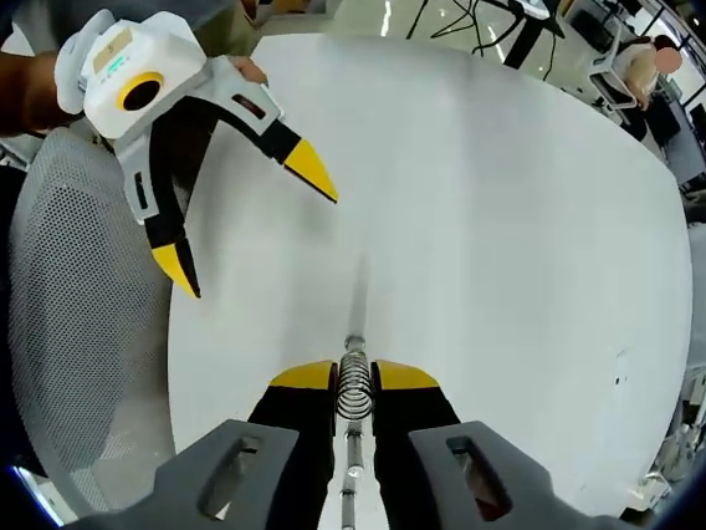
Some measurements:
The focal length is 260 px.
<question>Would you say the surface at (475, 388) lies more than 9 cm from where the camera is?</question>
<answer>yes</answer>
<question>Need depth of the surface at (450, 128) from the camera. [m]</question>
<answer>It's about 0.25 m away.</answer>
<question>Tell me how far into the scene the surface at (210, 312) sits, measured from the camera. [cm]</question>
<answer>Looks like 22 cm.</answer>
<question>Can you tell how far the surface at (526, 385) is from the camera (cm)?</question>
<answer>The camera is 21 cm from the surface at (526, 385).</answer>
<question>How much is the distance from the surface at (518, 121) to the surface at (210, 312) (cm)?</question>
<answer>It comes to 43 cm.</answer>
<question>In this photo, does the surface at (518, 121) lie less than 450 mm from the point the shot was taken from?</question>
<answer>yes</answer>
